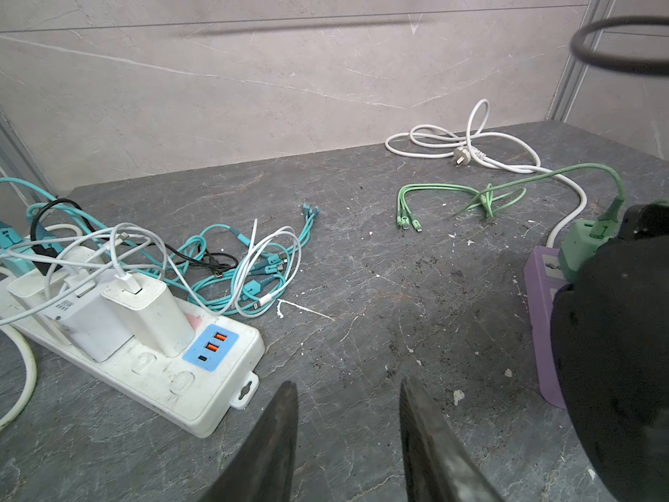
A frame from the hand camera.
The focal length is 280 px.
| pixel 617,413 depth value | 73 mm |
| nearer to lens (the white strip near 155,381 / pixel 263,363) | the white strip near 155,381 |
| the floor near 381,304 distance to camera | 304 mm |
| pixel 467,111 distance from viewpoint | 668 mm |
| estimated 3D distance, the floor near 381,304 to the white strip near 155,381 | 207 mm |
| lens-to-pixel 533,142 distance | 592 mm |
